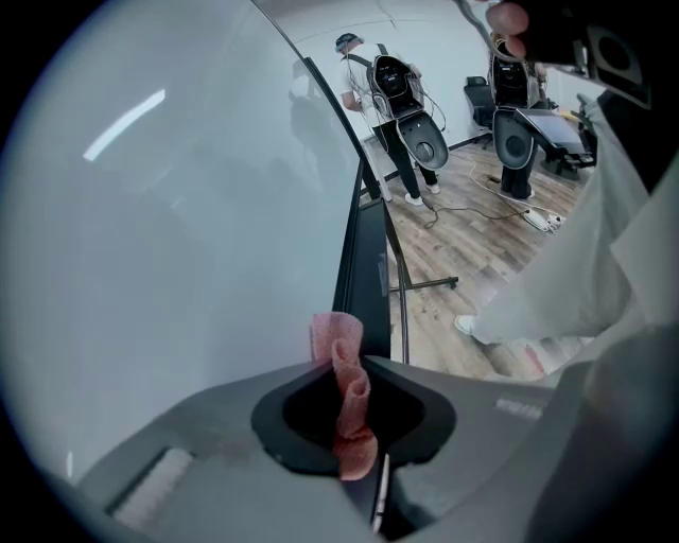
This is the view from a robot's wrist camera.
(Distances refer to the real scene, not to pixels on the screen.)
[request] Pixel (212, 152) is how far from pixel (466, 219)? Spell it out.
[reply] five feet
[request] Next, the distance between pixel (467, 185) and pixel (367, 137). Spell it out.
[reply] four feet
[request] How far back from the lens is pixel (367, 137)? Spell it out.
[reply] five feet
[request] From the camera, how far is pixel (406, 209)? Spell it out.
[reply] five feet
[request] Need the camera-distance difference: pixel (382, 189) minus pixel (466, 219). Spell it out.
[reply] two feet
